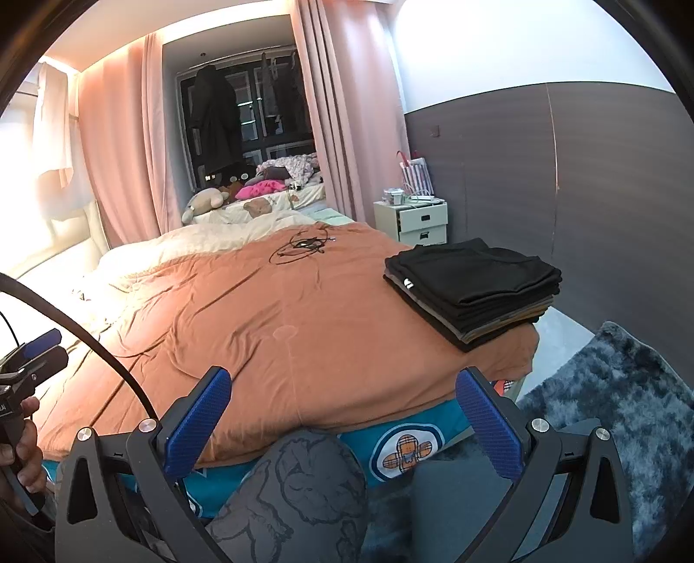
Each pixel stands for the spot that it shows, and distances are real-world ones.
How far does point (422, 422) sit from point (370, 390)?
about 5.7 in
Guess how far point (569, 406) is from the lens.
about 25.2 in
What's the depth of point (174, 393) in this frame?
about 15.1 in
